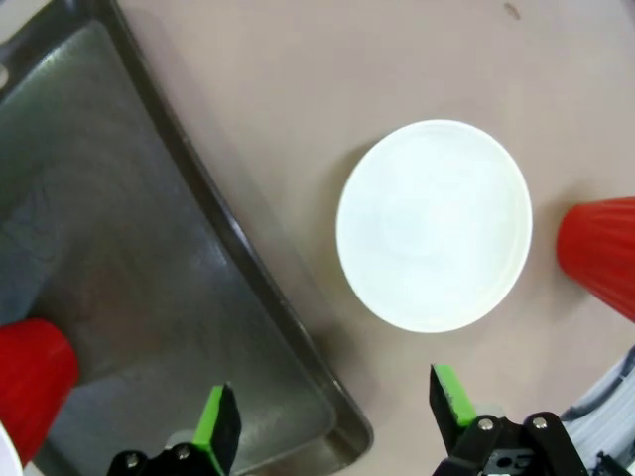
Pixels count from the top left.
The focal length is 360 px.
distance camera the surface at (118, 354) 0.207 metres.
distance camera the surface at (119, 274) 0.201 metres.
distance camera the surface at (327, 121) 0.202 metres.
distance camera the surface at (12, 363) 0.148 metres.
